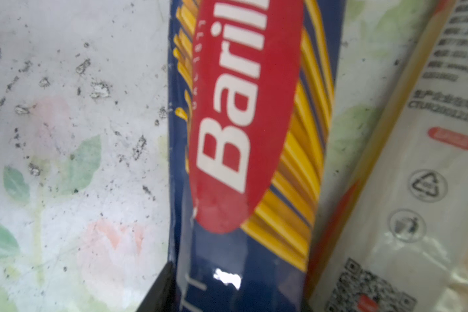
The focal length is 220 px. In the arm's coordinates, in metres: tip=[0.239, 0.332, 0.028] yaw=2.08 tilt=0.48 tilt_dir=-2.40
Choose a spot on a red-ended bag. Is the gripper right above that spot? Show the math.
Red-ended bag: pixel (460, 142)
Where the gripper would land: (225, 251)
Gap right in the image ≈ 0.085 m
Gap up in the image ≈ 0.052 m
Image right, in the arm's axes = (cos(yaw), sin(yaw)) = (cos(2.08), sin(2.08)) = (-0.487, 0.873)
Image up, in the arm's axes = (-sin(yaw), cos(yaw)) = (-0.873, -0.487)
Move = gap right × image right + gap up × image up = 0.085 × (-0.487, 0.873) + 0.052 × (-0.873, -0.487) = (-0.087, 0.049) m
Target = tip + move = (0.239, 0.332) + (-0.087, 0.049) = (0.152, 0.381) m
Distance to move = √((-0.087)² + 0.049²) = 0.100 m
Lined up (within 0.02 m)? 0.100 ≥ 0.02, so no
